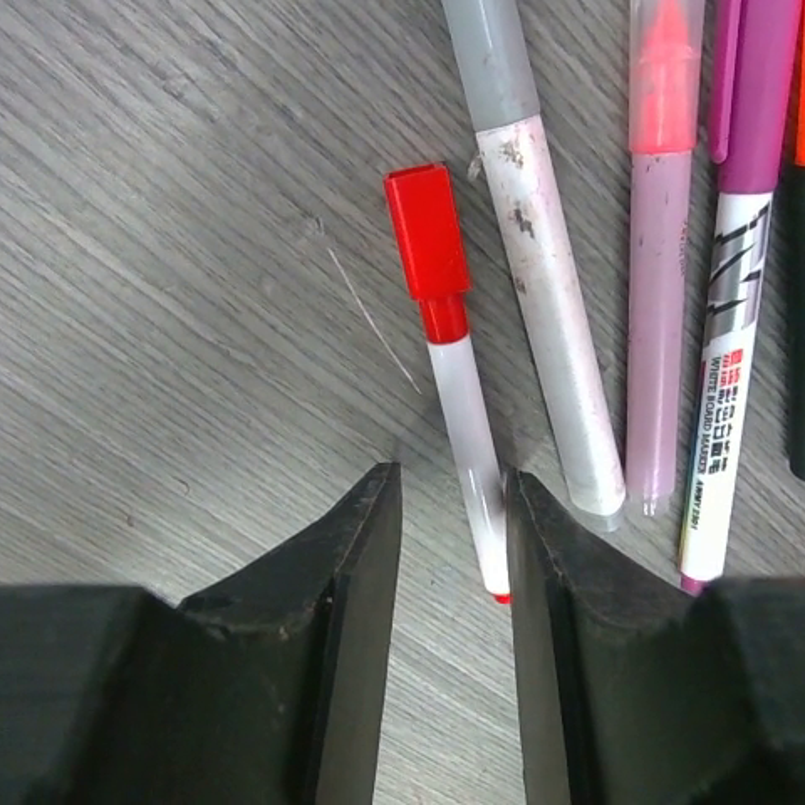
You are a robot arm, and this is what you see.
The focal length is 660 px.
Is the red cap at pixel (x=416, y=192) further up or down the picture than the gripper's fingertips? Up.
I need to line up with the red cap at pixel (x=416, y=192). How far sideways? 0.6 cm left.
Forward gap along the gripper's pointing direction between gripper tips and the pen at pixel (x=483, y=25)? 3.9 cm.
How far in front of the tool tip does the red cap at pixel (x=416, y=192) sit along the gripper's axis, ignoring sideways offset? 2.5 cm.
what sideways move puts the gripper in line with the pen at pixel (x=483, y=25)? 0.6 cm right.
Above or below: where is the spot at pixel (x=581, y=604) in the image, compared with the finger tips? Below.
